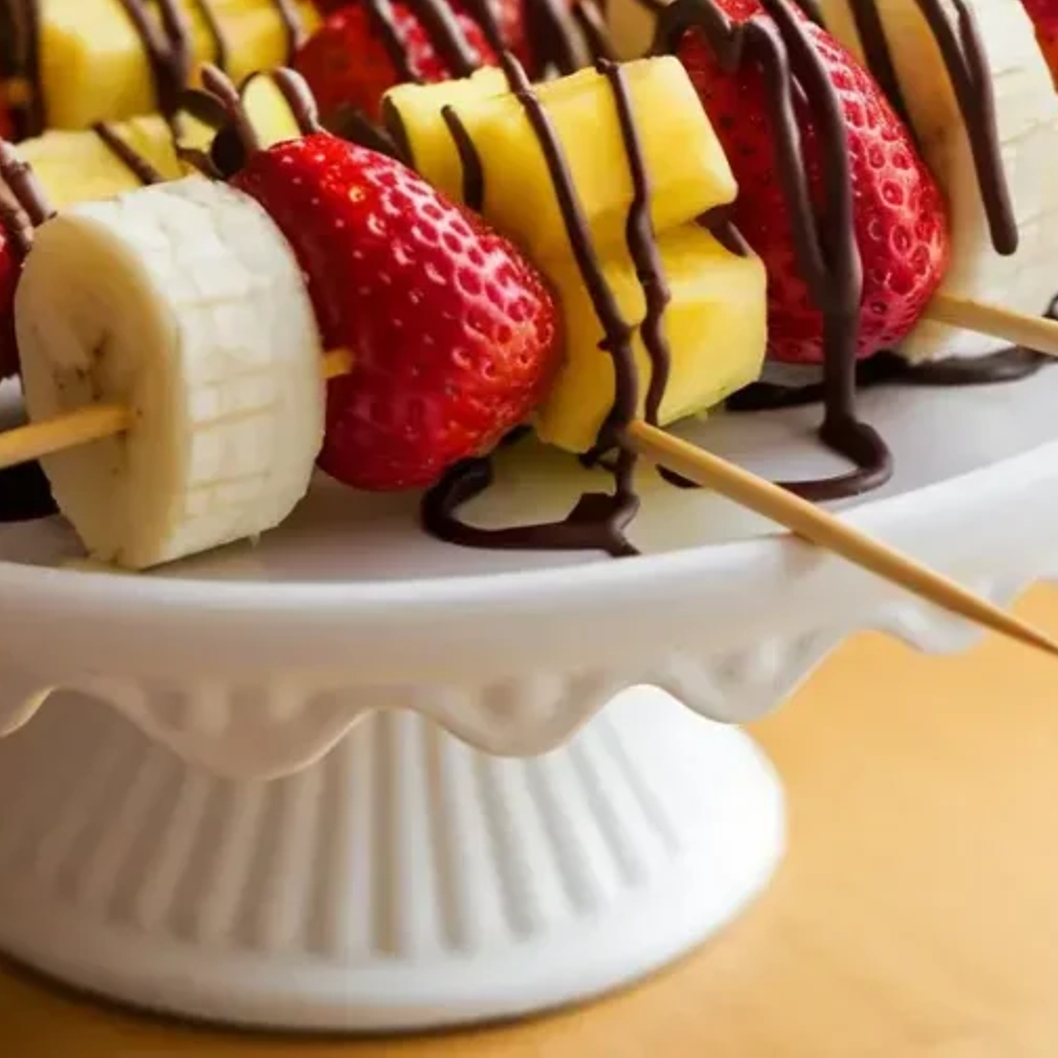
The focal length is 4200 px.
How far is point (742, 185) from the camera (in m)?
0.367
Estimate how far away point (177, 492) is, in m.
0.339
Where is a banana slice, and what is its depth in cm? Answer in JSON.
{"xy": [968, 127], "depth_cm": 37.2}
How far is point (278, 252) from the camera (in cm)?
34.8
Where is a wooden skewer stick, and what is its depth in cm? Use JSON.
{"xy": [635, 435], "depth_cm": 35.3}
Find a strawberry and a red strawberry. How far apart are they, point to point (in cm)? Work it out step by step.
Strawberry: pixel (870, 175), depth ~ 36.4 cm
Red strawberry: pixel (406, 311), depth ~ 34.7 cm
Offset in the image plane ~ 4.1 cm
Depth offset = 36.4 - 34.7 = 1.7 cm
Total distance = sqrt(offset in the image plane**2 + depth offset**2) = sqrt(4.1**2 + 1.7**2) = 4.4 cm
